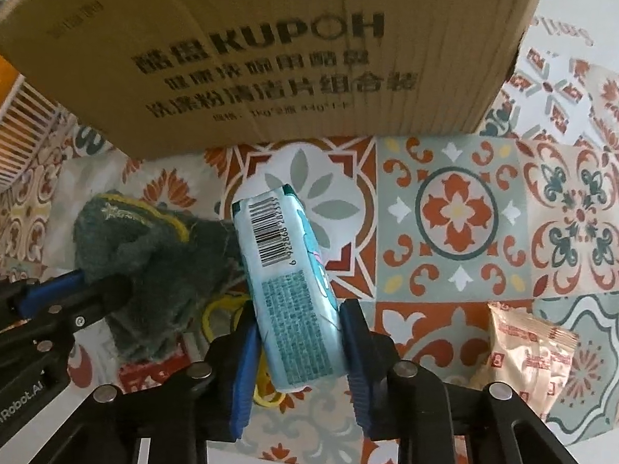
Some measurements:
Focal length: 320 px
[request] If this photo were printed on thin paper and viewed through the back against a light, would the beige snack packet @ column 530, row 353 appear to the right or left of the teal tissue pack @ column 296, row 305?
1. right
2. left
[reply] 2
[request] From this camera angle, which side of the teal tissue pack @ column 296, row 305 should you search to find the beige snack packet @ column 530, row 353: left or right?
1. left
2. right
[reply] 2
